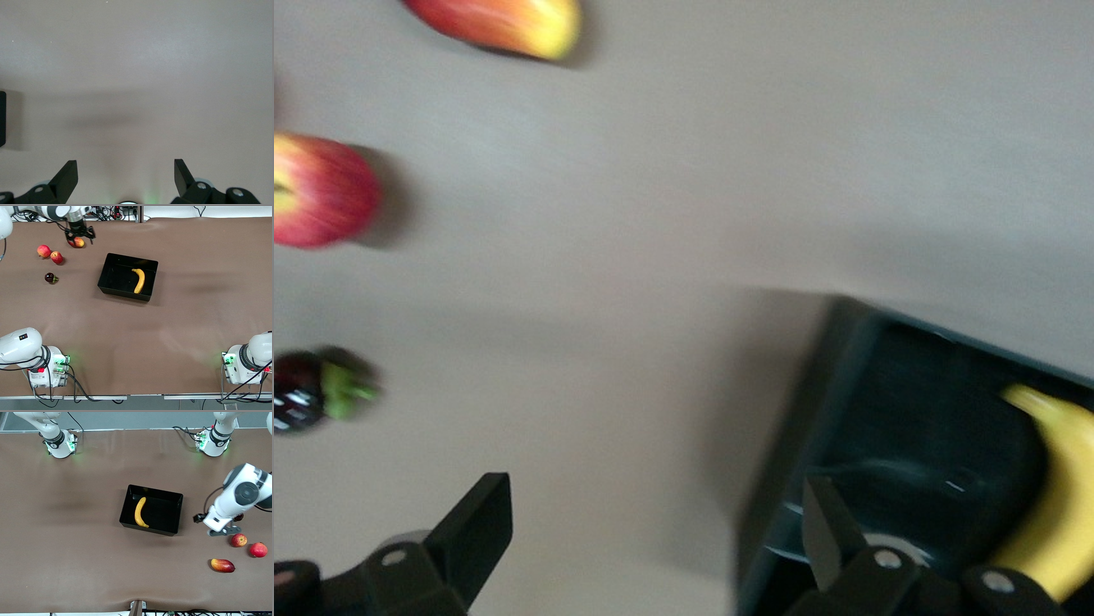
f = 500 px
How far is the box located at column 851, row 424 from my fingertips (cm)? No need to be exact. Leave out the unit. 26
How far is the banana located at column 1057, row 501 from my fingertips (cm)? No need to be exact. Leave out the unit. 36
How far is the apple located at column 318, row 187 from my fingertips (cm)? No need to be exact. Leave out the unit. 29
